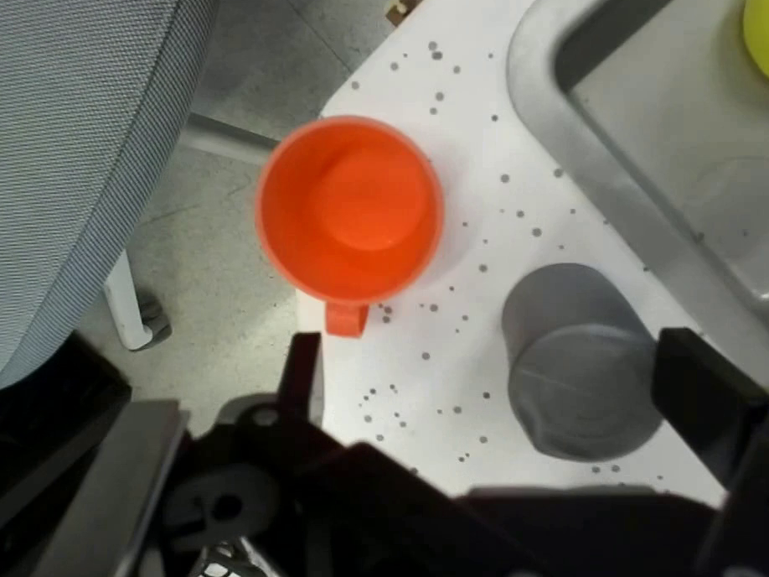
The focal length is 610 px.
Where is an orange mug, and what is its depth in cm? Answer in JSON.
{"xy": [347, 208], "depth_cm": 22.6}
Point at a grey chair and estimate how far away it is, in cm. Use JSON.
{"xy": [12, 148], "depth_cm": 35.1}
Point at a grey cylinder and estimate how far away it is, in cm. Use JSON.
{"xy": [580, 383], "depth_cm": 16.3}
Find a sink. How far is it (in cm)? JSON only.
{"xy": [611, 161], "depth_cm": 20.4}
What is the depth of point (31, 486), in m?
0.706
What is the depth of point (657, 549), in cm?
8.4
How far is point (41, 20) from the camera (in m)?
0.327
